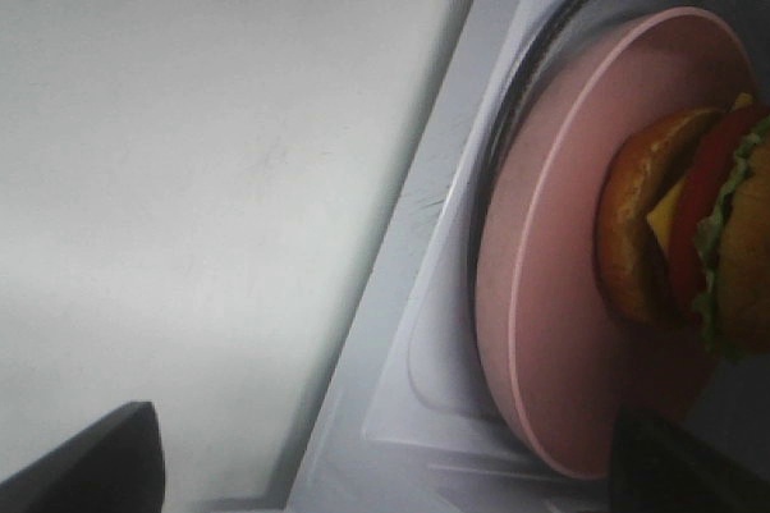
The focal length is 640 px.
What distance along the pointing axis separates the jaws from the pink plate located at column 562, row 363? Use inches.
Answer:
6.3 in.
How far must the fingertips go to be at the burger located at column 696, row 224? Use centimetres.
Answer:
18.6 cm.
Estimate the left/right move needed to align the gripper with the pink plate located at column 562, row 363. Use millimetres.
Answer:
Right 84 mm.
